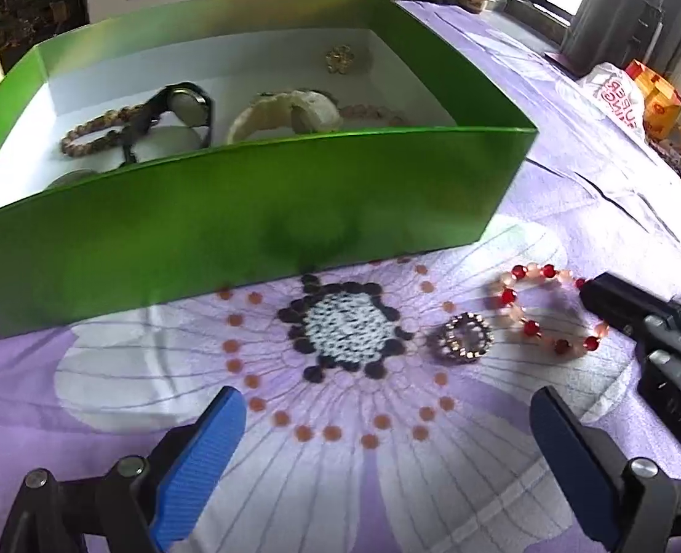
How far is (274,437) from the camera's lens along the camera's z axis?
0.128 metres

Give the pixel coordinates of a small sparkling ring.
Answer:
[465, 335]

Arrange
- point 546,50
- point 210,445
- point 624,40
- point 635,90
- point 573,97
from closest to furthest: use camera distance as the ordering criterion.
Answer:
point 210,445 → point 573,97 → point 635,90 → point 624,40 → point 546,50

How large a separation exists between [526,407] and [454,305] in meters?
0.057

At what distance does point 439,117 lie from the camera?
0.196 meters

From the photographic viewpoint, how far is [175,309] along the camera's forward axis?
0.152 m

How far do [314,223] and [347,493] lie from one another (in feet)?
0.327

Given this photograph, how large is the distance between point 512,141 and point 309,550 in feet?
0.551

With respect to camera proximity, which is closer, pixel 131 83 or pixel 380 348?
pixel 380 348

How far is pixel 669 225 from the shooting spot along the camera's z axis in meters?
0.226

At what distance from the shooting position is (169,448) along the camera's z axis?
7.9 cm

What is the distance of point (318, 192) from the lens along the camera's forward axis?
0.127 m

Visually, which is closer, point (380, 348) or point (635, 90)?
point (380, 348)

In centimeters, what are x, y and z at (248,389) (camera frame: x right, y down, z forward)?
(-3.6, 4.3, 13.7)

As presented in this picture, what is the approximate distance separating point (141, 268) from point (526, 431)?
0.549 ft

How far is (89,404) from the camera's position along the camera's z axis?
4.87 inches

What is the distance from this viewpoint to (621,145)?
0.289m

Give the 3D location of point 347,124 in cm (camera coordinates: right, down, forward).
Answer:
(0.3, -9.9, 23.3)
